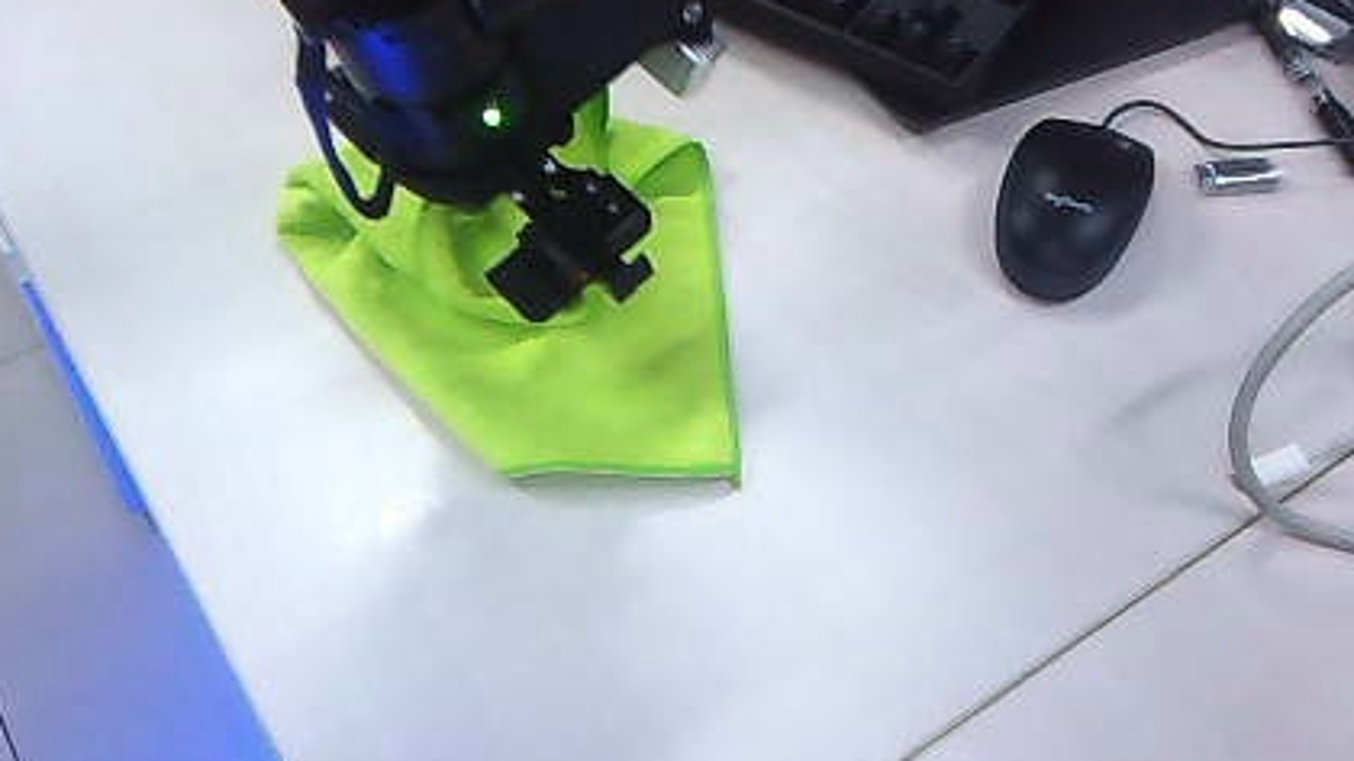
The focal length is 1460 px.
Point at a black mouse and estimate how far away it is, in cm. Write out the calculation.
Position in the image: (1081, 178)
Edge pixels: (1004, 179), (1128, 241)
Size in the image = sqrt((1128 - 1004)^2 + (241 - 179)^2) = 139 px
Real size ≈ 5.8 cm
Distance = focal length * real size / size in the image = 1460 * 5.8 / 139 = 60.9 cm
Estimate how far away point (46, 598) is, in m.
1.366
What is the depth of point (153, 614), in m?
1.358
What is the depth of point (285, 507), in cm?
54.5
